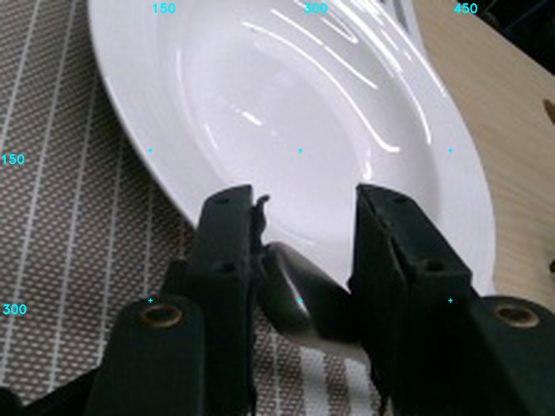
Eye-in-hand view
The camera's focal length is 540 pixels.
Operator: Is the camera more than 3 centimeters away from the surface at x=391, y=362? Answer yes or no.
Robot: Yes.
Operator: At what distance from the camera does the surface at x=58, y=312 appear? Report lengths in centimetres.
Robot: 15.0 centimeters.
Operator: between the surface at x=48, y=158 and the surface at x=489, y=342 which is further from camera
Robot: The surface at x=48, y=158.
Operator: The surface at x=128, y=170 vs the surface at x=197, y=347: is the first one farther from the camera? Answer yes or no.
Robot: Yes.
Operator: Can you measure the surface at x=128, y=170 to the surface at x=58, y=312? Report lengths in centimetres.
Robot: 5.7 centimeters.
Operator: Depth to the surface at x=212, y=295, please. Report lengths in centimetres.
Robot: 7.6 centimeters.
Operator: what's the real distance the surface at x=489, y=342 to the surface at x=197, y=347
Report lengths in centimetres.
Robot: 3.5 centimeters.
